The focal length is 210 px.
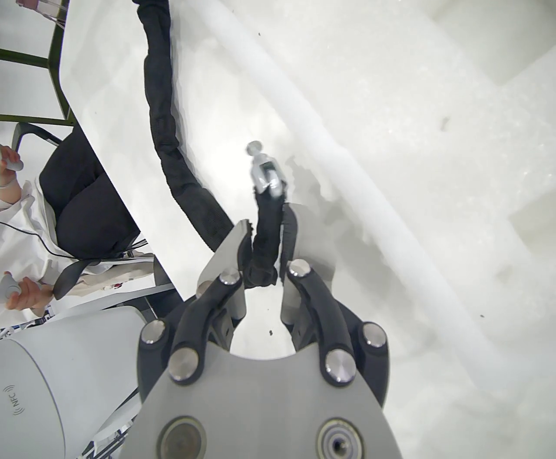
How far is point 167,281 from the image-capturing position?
2.396ft

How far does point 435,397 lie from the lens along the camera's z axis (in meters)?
0.145

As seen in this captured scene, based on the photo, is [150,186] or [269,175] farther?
[150,186]

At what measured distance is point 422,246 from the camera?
0.323 feet

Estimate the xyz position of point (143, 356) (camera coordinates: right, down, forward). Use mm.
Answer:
(-40, 42, 63)

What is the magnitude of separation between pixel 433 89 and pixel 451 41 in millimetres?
21

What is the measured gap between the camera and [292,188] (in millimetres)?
171

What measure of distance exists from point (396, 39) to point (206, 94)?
0.537ft

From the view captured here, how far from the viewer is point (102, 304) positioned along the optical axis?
1.355 ft

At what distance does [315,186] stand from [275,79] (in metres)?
0.077

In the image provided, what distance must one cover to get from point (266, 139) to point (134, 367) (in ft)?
1.477

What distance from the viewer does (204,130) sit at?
20.6cm

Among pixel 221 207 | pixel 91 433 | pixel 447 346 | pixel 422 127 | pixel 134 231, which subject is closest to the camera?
pixel 422 127

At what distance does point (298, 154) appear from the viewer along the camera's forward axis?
6.30 inches

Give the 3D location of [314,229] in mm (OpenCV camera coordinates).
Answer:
(22, 3, 102)

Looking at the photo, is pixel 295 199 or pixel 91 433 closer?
pixel 295 199

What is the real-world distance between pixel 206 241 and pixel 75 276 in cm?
59.9

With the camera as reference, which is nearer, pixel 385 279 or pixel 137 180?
pixel 385 279

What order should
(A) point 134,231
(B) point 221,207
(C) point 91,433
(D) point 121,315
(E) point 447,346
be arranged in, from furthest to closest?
(A) point 134,231 → (D) point 121,315 → (C) point 91,433 → (B) point 221,207 → (E) point 447,346

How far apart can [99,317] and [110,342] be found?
0.050m

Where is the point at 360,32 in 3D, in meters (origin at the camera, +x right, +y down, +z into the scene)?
(0.045, -0.093, 0.093)

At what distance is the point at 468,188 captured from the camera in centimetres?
8.6

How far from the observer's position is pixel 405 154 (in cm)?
9.6
